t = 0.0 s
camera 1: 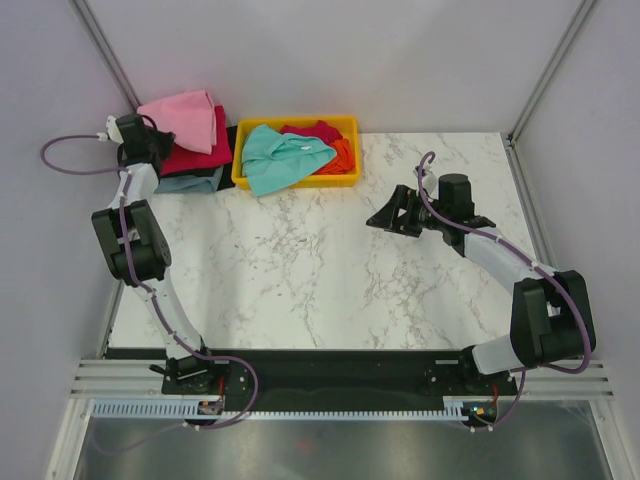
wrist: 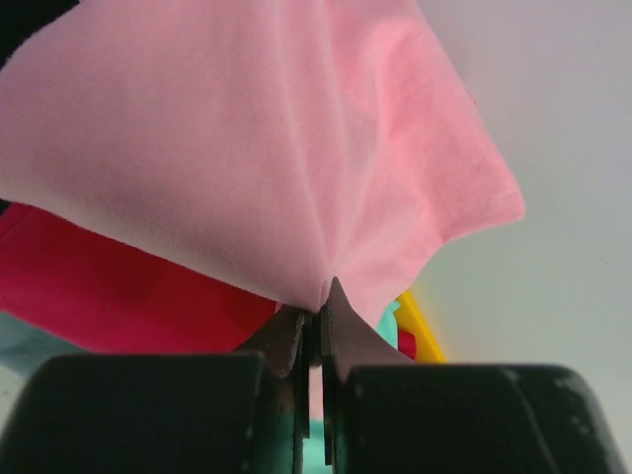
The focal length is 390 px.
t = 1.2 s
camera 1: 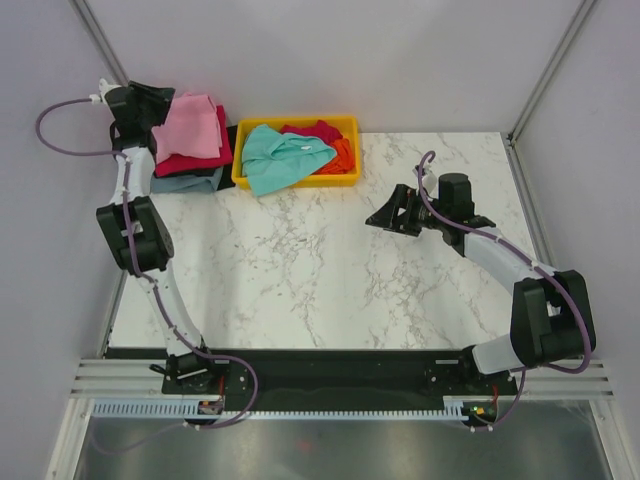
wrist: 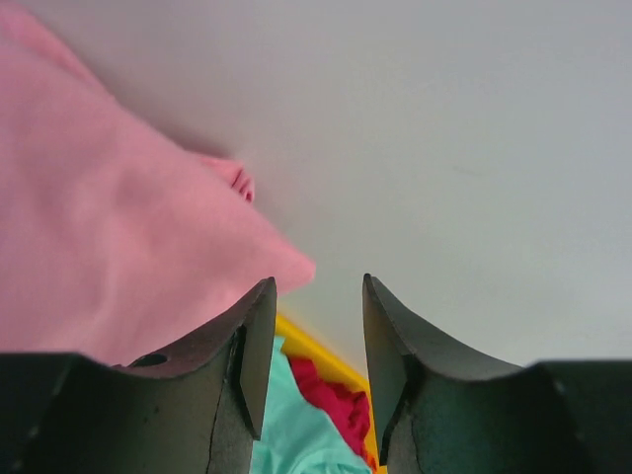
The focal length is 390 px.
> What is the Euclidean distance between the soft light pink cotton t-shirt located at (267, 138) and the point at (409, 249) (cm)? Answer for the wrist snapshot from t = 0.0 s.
13.4 cm
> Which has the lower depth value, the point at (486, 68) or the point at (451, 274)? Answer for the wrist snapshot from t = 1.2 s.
the point at (486, 68)
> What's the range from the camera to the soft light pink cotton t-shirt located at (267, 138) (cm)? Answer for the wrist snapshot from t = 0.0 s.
15.0 cm
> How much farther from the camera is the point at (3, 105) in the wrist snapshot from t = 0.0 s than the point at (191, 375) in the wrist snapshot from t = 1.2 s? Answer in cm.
5.2 cm
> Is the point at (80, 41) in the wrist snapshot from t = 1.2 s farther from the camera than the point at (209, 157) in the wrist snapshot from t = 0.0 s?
yes
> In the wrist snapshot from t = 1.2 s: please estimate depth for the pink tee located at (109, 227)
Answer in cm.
19.0 cm
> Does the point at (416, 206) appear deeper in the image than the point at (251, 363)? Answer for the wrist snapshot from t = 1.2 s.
yes
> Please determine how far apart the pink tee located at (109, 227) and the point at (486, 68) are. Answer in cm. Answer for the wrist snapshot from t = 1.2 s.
20.5 cm
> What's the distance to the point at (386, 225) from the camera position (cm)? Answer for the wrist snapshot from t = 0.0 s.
22.5 cm
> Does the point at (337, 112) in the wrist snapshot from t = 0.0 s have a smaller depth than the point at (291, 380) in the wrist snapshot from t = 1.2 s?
yes
